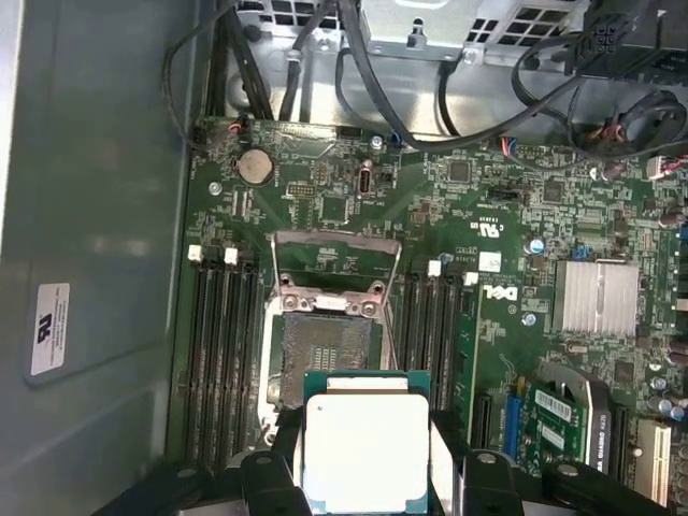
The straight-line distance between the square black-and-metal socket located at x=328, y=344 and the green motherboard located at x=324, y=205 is 0.083 m.
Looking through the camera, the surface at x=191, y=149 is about 0.258 m away.
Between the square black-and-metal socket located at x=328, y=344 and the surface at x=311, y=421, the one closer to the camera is the surface at x=311, y=421.
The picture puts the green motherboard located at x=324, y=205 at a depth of 0.258 m.
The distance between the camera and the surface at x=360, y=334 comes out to 0.253 m.
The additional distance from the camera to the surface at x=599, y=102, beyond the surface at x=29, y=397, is 0.131 m.
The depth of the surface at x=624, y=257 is 0.256 m.
